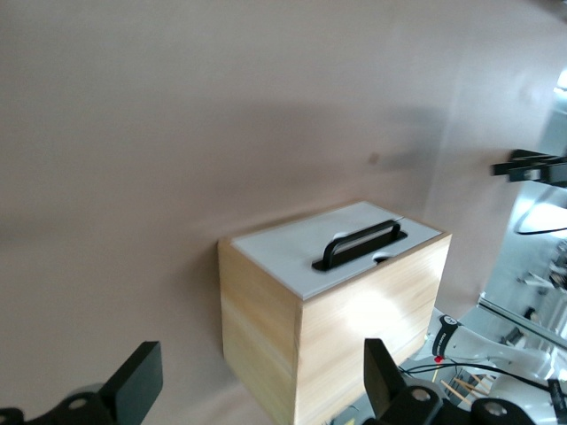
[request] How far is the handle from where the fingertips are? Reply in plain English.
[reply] The straight-line distance between the gripper tips and the handle is 13.1 inches.
